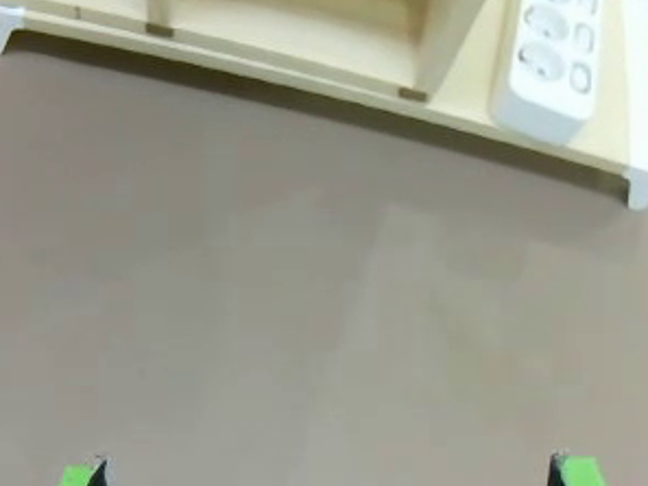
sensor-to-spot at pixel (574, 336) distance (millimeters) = 583
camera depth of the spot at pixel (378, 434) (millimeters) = 527
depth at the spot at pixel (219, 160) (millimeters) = 587
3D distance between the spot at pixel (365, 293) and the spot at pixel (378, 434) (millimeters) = 103
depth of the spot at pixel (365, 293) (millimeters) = 567
